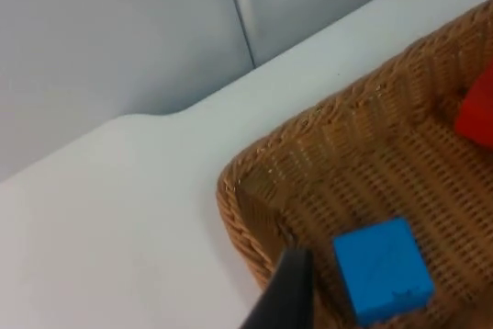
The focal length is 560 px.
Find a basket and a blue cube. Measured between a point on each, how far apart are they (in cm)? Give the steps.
Basket: pixel (374, 155), depth: about 44.0 cm
Blue cube: pixel (388, 282), depth: about 34.5 cm
Difference across the image: about 7.3 cm
Depth difference = 44.0 - 34.5 = 9.5 cm
Distance = sqrt(difference across the image^2 + depth difference^2) = sqrt(7.3^2 + 9.5^2) = 12.0 cm
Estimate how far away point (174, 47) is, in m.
0.465
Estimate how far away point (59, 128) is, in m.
0.463
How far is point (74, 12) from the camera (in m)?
0.385
